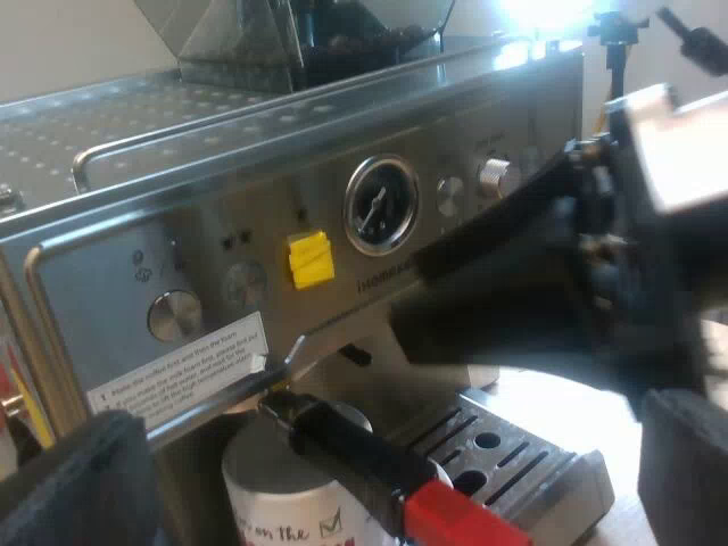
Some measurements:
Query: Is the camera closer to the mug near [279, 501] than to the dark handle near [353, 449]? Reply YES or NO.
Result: NO
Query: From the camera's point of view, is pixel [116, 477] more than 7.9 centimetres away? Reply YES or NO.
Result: YES
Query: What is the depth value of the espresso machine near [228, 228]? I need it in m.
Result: I'd estimate 0.251 metres.
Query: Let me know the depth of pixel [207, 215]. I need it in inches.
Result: That's 9.6 inches.
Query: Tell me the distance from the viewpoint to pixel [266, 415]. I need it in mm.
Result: About 329 millimetres from the camera.
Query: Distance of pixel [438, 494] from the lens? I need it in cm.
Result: Looks like 26.1 centimetres.
